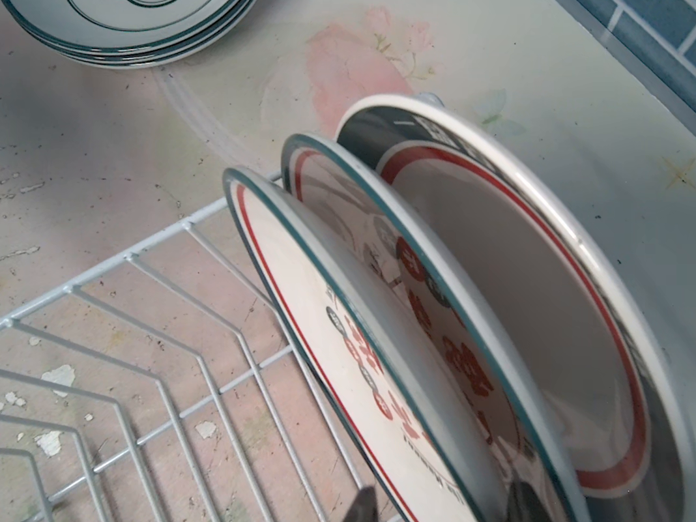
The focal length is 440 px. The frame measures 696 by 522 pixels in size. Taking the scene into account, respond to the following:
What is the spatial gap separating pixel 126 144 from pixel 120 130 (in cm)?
1.3

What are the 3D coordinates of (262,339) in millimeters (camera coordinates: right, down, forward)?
(-53, 50, 316)

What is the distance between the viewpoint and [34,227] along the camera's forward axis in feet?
1.20

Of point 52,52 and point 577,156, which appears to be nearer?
point 577,156

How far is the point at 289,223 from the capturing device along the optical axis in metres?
0.12

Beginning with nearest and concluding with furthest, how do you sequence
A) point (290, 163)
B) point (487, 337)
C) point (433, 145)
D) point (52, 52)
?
point (487, 337) < point (433, 145) < point (290, 163) < point (52, 52)

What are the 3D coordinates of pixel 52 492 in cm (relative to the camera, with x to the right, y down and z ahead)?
(-17.5, 13.2, 31.3)

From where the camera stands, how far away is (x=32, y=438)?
325 millimetres

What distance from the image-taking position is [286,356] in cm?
31.0

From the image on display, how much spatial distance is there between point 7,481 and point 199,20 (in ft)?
1.04

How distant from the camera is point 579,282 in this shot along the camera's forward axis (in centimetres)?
10.9

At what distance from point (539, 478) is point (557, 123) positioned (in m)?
0.30

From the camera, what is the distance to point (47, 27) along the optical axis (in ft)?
1.21

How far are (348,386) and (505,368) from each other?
0.443 ft

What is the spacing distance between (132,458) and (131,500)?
23 millimetres

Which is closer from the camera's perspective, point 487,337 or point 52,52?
point 487,337

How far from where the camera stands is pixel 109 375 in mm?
327

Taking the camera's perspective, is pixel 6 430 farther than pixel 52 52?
No

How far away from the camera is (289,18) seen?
1.259ft

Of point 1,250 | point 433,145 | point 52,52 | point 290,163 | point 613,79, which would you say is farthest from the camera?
point 52,52

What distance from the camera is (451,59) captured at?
35.2cm

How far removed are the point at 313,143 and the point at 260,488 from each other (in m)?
0.23

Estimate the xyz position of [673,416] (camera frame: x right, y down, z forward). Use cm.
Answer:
(7.8, 3.5, 9.2)
